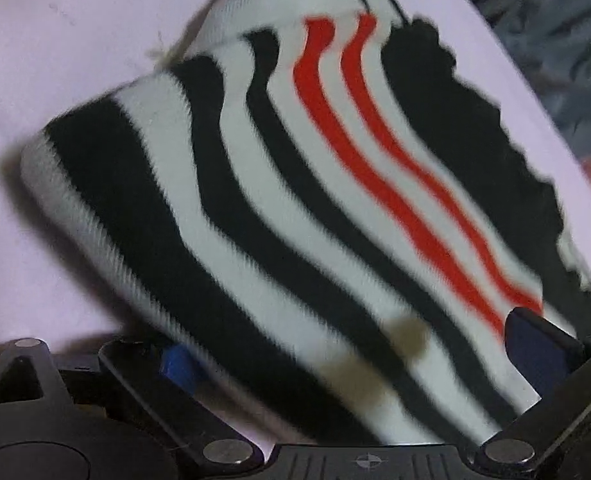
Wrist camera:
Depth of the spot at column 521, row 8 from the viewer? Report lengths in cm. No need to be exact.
about 118 cm

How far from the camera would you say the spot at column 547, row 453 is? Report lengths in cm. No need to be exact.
about 6 cm

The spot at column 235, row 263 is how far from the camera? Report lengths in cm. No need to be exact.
about 13 cm

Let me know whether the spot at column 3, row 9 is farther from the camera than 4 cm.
yes

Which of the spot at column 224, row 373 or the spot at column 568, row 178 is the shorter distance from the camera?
the spot at column 224, row 373

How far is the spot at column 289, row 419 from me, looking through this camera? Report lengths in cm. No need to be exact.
about 13 cm

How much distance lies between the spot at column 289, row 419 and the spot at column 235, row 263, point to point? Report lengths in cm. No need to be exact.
about 4 cm

